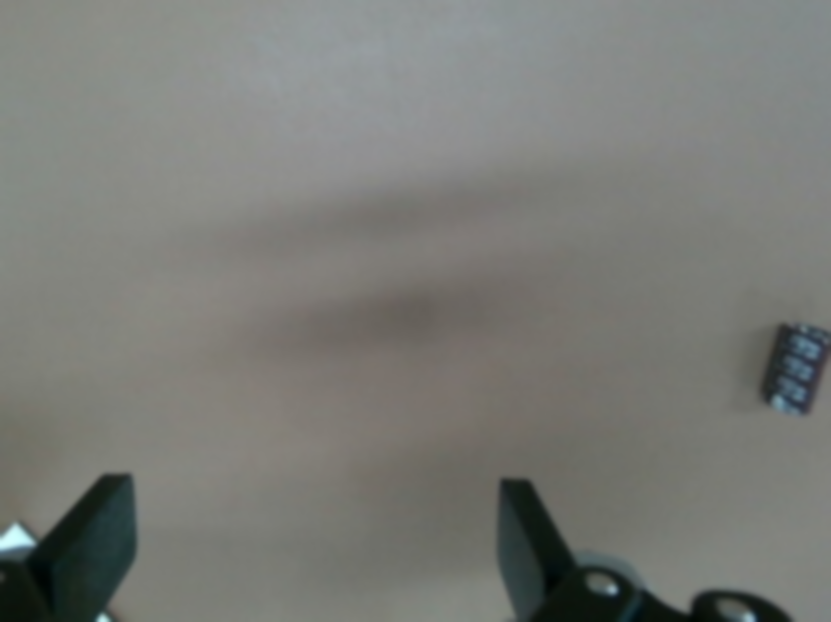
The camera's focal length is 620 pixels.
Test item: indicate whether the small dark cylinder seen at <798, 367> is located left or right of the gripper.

The answer is right.

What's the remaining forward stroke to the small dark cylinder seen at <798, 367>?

Roughly 26.8 centimeters ahead of the tips.

